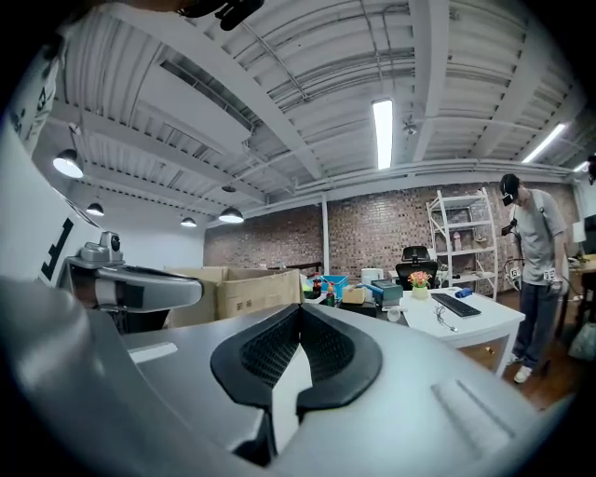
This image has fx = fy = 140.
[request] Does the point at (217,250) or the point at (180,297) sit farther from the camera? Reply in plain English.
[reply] I think the point at (217,250).
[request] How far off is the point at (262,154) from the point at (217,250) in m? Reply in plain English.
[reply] It's about 4.25 m.
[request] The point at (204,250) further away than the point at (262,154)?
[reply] Yes
